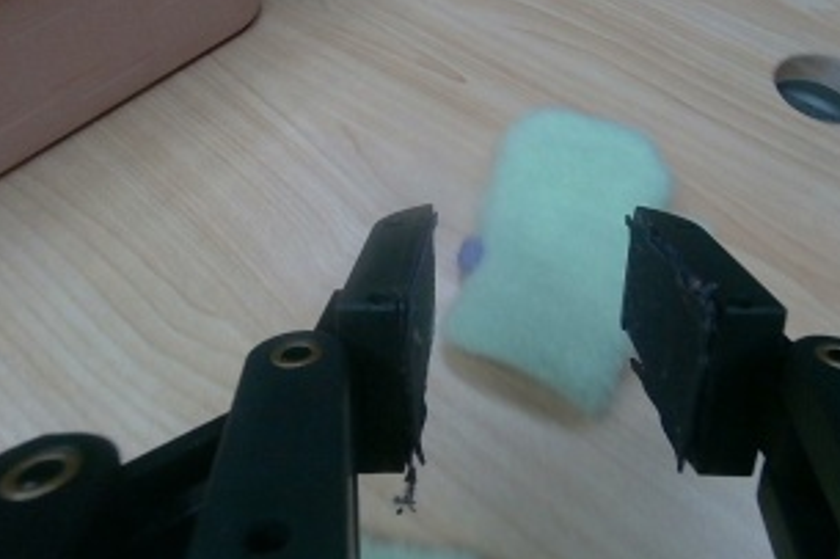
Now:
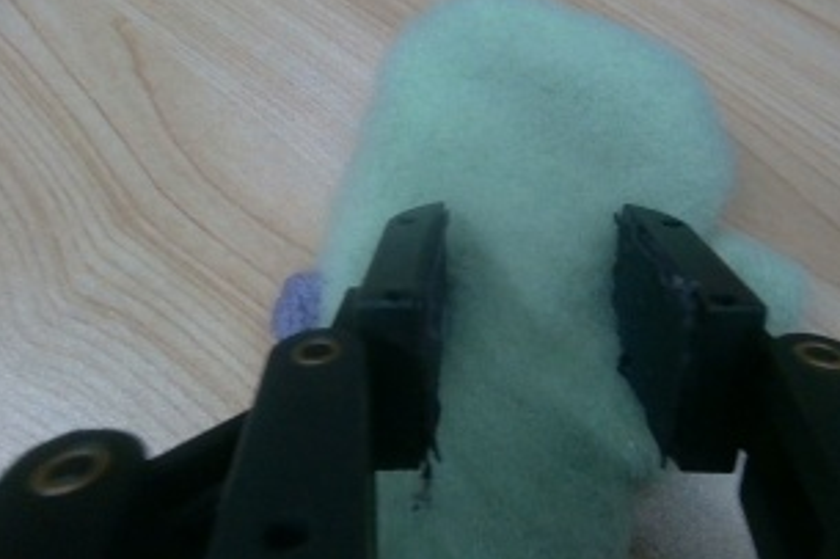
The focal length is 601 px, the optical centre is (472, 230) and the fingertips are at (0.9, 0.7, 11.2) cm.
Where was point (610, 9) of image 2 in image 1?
[607, 117]
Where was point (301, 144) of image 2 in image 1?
[451, 185]
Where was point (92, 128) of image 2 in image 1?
[338, 177]
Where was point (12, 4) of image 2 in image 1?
[284, 119]
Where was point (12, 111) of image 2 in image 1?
[296, 171]
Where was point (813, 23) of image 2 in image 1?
[714, 122]
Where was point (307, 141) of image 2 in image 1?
[454, 183]
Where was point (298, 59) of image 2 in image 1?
[445, 144]
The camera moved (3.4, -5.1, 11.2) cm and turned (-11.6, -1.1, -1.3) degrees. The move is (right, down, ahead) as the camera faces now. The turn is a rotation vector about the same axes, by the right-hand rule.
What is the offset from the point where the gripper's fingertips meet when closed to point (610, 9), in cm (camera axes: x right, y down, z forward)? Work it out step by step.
Match in image 1: (607, 117)
Lens distortion: small, but the parallax is too slight for a reliable depth
Estimated depth: about 14.6 cm
Right of the camera = (x - centre x) * depth / focal length = (610 - 472) * 14.6 / 601 = 3.4 cm
Down from the camera = (y - centre y) * depth / focal length = (9 - 230) * 14.6 / 601 = -5.4 cm
From the fingertips = (right, down, depth) - fingertips = (3.4, -5.4, 14.6) - (0.9, 0.7, 11.2) = (2.5, -6.1, 3.4) cm
Between the fingers? no
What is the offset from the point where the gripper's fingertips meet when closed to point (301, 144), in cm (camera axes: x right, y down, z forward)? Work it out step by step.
Match in image 1: (451, 185)
Lens distortion: small
Corrected for the turn = (451, 185) rotated by (11.6, 1.1, 1.3) degrees = (465, 59)
Shift in x = 465 - 301 = 164 px
Pixels from centre = 465 - 472 = -7 px
Depth = (focal length * move right - pixels from centre * move ahead) / shift = (601 * 3.4 - (-7) * 11.2) / 164 = (2043.4 - (-78.4)) / 164 = 2121.8 / 164 = 12.9 cm
Right of the camera = (x - centre x) * depth / focal length = (301 - 472) * 12.9 / 601 = -3.7 cm
Down from the camera = (y - centre y) * depth / focal length = (144 - 230) * 12.9 / 601 = -1.8 cm
From the fingertips = (right, down, depth) - fingertips = (-3.7, -1.8, 12.9) - (0.9, 0.7, 11.2) = (-4.6, -2.5, 1.7) cm
Between the fingers? no
